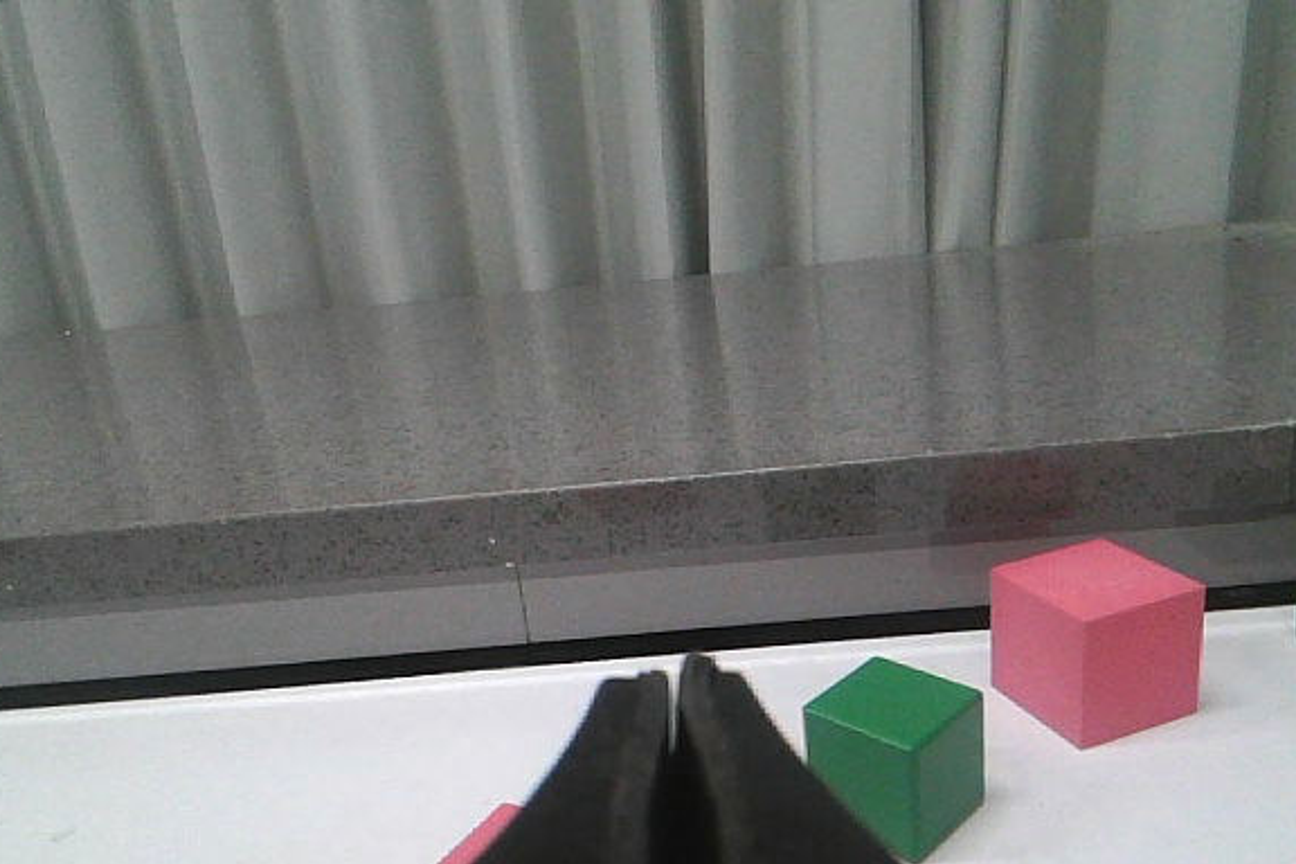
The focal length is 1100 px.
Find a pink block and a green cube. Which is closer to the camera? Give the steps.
Pink block: at (1096, 624), depth ≈ 43.7 cm
Green cube: at (896, 732), depth ≈ 39.4 cm
Compare the depths: 39.4 < 43.7
Answer: green cube
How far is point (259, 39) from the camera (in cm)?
106.4
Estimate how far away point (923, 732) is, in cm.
39.3
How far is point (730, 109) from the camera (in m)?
1.070
